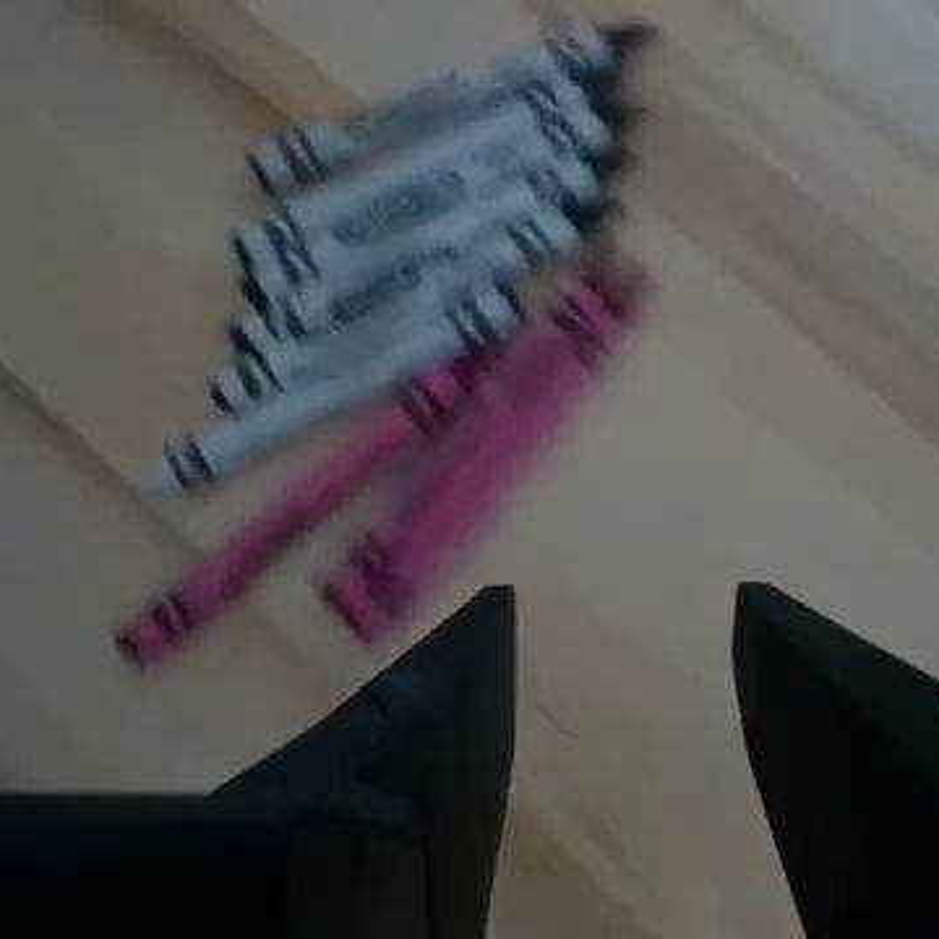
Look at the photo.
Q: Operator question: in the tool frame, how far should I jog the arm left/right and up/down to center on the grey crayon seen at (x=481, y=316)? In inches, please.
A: The alignment correction needed for the grey crayon seen at (x=481, y=316) in the gripper's frame is 0.9 inches to the left and 1.0 inches up.
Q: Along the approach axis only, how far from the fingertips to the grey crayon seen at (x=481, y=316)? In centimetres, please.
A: The forward offset of the grey crayon seen at (x=481, y=316) from the gripper's fingertips along the tool axis is 7.4 centimetres.
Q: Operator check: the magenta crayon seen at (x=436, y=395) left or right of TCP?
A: Relative to my fingers, the magenta crayon seen at (x=436, y=395) is on my left.
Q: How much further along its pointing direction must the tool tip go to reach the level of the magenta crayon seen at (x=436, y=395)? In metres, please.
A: To be level with the magenta crayon seen at (x=436, y=395), the gripper must still advance 0.067 metres.
